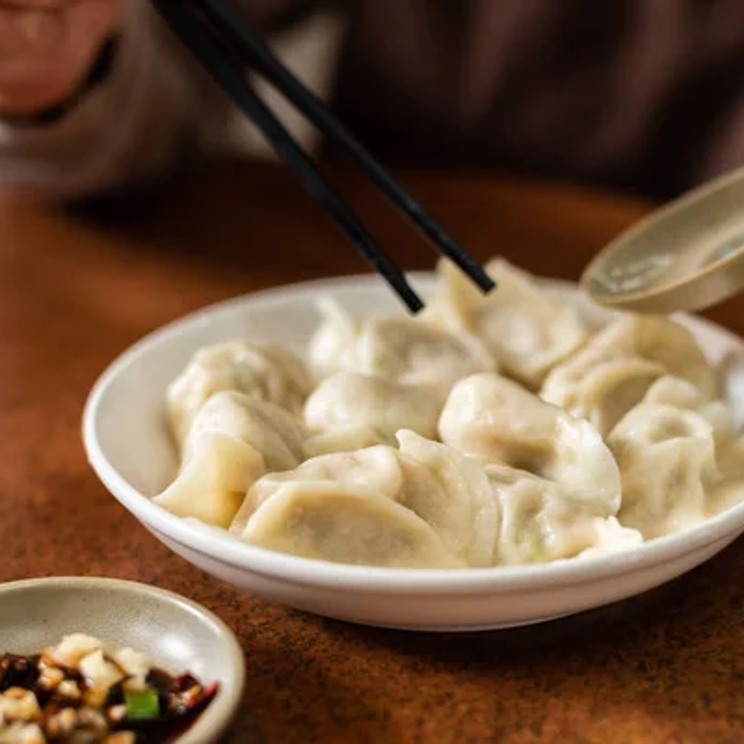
### farther from camera: the pile of dumplings or the bowl rim at 406,573?
The pile of dumplings.

### How much length does the pile of dumplings have (mm)?
169 mm.

